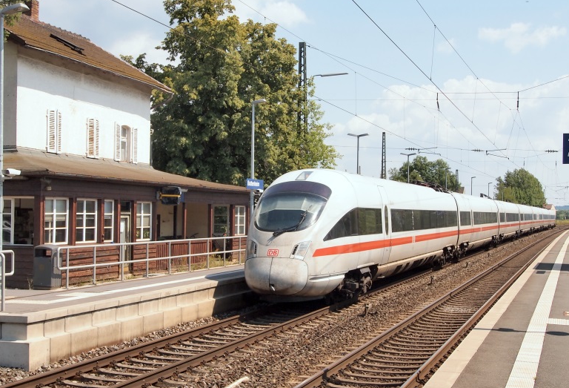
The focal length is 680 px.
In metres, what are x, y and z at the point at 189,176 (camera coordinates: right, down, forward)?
(-4.96, -0.93, 35.41)

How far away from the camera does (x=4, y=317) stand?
9929 mm

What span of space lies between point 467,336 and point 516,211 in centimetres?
3988

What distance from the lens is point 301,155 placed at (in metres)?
33.8

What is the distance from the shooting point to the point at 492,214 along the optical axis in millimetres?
36160

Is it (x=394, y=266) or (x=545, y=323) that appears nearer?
(x=545, y=323)

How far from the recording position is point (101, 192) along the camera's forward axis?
19.8 m

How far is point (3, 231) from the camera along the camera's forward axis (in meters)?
18.8

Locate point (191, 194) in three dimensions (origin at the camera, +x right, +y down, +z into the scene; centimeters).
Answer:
(-337, 0, 2463)

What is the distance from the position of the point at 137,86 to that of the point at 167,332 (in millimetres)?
16928

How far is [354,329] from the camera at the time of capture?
41.4ft

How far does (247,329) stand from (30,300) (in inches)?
162

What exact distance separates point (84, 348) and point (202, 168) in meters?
24.1

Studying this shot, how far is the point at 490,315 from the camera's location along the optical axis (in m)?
13.4

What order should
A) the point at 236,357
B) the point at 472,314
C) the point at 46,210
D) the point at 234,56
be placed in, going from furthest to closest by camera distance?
the point at 234,56 > the point at 46,210 > the point at 472,314 > the point at 236,357

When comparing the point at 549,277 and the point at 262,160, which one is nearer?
the point at 549,277

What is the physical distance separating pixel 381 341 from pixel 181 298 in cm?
442

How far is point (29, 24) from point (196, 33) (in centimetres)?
1168

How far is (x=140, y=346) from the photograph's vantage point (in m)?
10.8

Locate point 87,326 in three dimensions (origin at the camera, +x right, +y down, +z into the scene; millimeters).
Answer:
(-3179, 2122, 11010)

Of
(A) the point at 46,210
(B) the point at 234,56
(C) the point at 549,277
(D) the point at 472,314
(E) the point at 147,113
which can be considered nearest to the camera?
(D) the point at 472,314

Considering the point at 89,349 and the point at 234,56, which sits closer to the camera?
the point at 89,349

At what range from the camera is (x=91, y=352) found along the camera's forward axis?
10.9m
